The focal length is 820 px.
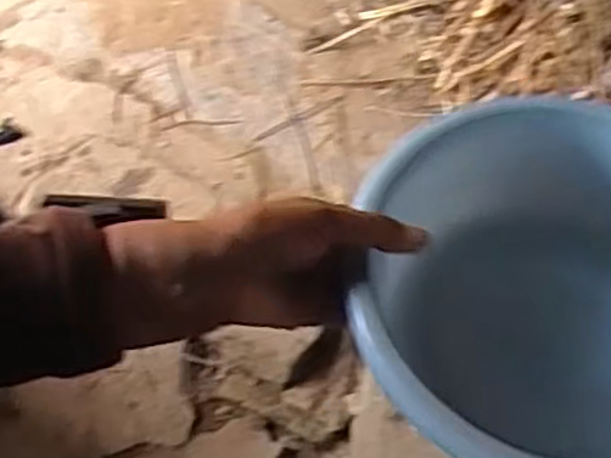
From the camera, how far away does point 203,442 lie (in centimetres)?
132.5

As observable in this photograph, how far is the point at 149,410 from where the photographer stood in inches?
53.19

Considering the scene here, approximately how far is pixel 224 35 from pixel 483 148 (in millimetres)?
1142

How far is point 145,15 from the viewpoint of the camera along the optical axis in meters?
1.616

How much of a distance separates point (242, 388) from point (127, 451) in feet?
0.667

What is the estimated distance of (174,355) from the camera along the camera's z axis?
54.06 inches

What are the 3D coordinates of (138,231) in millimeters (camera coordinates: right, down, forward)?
(-88, 1, 437)

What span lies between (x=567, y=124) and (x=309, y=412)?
890mm

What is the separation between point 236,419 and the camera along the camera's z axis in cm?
133.0

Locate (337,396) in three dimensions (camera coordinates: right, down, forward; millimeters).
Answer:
(51, 260, 1291)

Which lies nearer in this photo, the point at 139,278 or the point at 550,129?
the point at 139,278

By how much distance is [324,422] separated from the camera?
1.298m

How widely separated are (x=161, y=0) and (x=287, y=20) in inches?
10.11

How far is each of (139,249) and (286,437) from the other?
935 millimetres

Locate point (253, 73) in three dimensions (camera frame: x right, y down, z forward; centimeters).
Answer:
(-9.8, -29.7, 155.6)

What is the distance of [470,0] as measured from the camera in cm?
146.7

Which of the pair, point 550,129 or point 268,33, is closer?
point 550,129

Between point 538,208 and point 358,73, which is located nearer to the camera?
point 538,208

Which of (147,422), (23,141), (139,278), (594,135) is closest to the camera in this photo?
(139,278)

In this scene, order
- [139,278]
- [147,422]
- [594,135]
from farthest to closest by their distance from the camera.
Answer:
1. [147,422]
2. [594,135]
3. [139,278]

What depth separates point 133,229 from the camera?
17.24 inches

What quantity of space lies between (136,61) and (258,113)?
0.273m

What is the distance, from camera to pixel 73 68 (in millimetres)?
1573
